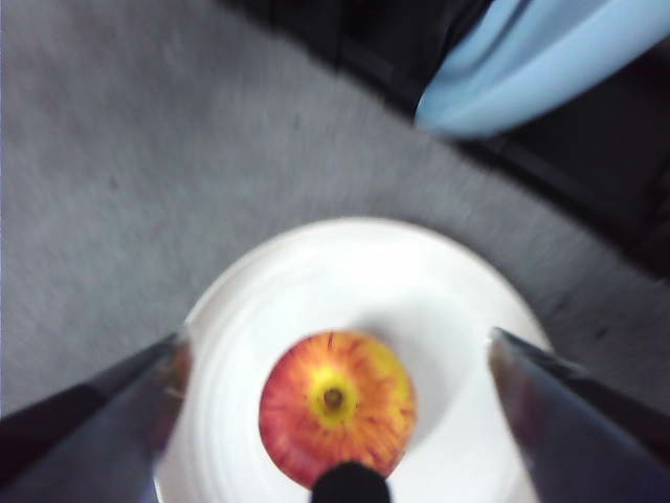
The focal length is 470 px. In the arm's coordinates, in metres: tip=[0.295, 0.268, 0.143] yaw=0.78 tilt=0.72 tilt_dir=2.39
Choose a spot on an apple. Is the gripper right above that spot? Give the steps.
Apple: at (338, 403)
Going straight down, the gripper lands at: (347, 367)
Error right in the picture ≈ -0.004 m
Error up in the picture ≈ -0.014 m
Picture right, in the arm's axes = (cos(yaw), sin(yaw)) = (cos(0.78), sin(0.78)) = (0.711, 0.703)
Picture up, in the arm's axes = (-sin(yaw), cos(yaw)) = (-0.703, 0.711)
Move = error right × picture right + error up × picture up = -0.004 × (0.711, 0.703) + (-0.014) × (-0.703, 0.711) = (0.007, -0.013) m
Goal = tip + move = (0.295, 0.268) + (0.007, -0.013) = (0.302, 0.255) m
Distance to move = √(0.007² + (-0.013)²) = 0.015 m
Lined up (within 0.02 m)? 0.015 < 0.02, so yes
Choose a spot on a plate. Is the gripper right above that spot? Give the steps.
Plate: at (394, 280)
Going straight down, the gripper lands at: (347, 367)
Error right in the picture ≈ 0.025 m
Error up in the picture ≈ 0.054 m
Picture right, in the arm's axes = (cos(yaw), sin(yaw)) = (cos(0.78), sin(0.78)) = (0.711, 0.703)
Picture up, in the arm's axes = (-sin(yaw), cos(yaw)) = (-0.703, 0.711)
Move = error right × picture right + error up × picture up = 0.025 × (0.711, 0.703) + 0.054 × (-0.703, 0.711) = (-0.020, 0.056) m
Goal = tip + move = (0.295, 0.268) + (-0.020, 0.056) = (0.275, 0.324) m
Distance to move = √((-0.020)² + 0.056²) = 0.059 m
Lined up (within 0.02 m)? 0.059 ≥ 0.02, so no
